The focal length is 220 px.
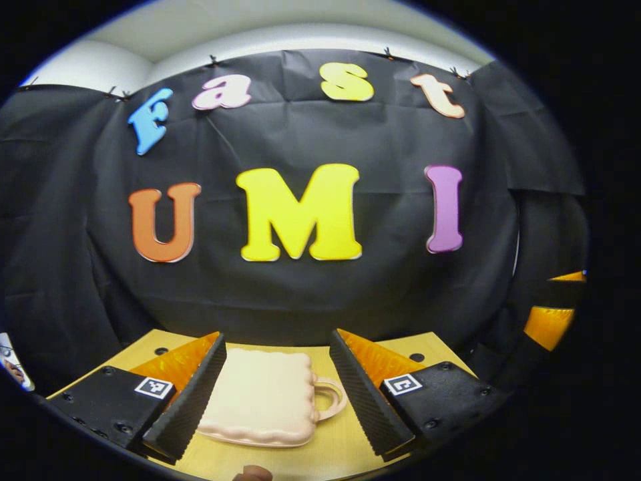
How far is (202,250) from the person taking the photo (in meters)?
0.543

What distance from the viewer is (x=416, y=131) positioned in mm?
551

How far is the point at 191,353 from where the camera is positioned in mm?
91

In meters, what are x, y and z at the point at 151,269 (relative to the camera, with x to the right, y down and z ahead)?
(-0.557, 0.112, 0.535)

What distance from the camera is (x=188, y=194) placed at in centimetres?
53.0

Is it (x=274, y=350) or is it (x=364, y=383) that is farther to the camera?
(x=274, y=350)

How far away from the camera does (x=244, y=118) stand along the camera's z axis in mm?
523

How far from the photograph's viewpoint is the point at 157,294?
0.541 metres

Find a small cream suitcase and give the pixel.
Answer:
(262,398)

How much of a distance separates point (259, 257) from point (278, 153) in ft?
1.097

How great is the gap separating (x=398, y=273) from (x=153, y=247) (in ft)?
2.531

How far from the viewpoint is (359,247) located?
56.5cm

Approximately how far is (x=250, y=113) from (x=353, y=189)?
0.416 metres

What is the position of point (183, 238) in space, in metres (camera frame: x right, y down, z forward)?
(-0.406, -0.007, 0.537)

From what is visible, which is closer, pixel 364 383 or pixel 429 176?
pixel 364 383

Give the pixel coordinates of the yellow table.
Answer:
(346, 441)

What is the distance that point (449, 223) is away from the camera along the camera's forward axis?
574 mm

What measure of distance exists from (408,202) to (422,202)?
0.049 metres

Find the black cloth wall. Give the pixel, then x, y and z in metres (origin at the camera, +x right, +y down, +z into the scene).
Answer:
(289, 294), at (-0.082, 0.169, 0.564)

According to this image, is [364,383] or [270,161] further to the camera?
[270,161]
